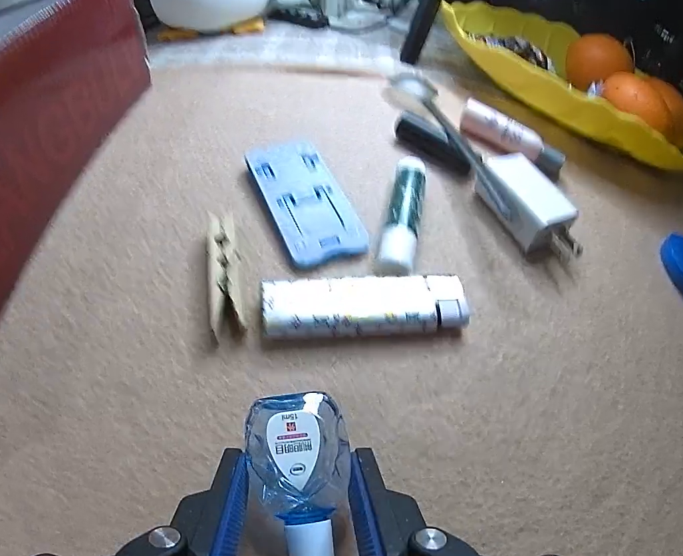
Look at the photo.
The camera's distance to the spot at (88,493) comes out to 0.110 m.
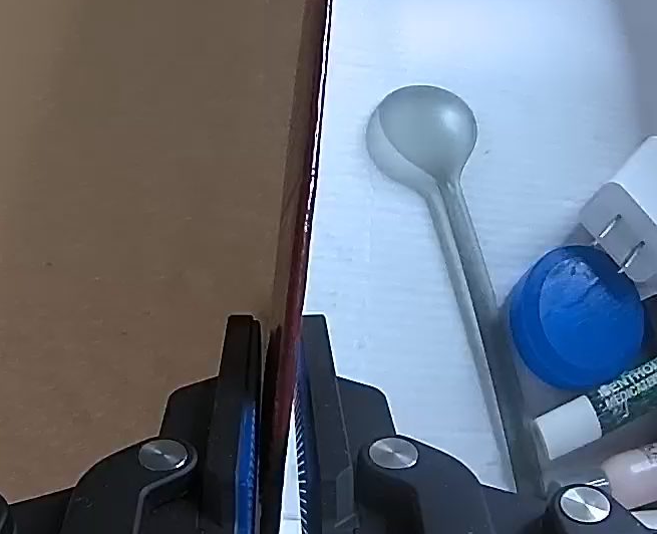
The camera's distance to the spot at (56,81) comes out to 0.223 m.
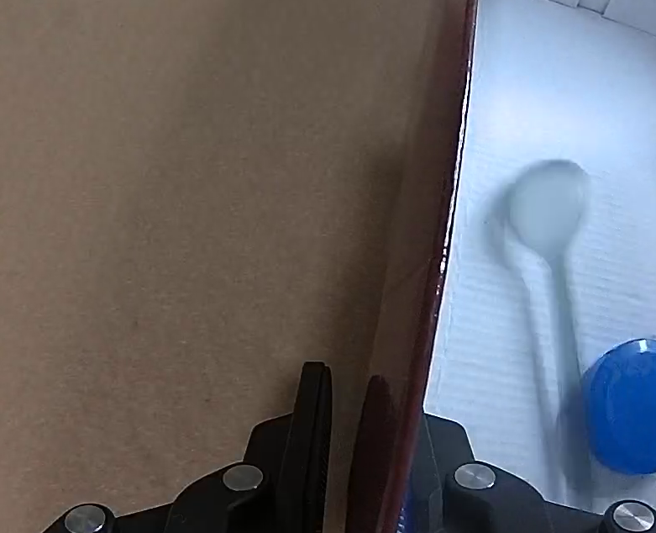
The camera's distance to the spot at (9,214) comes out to 0.187 m.
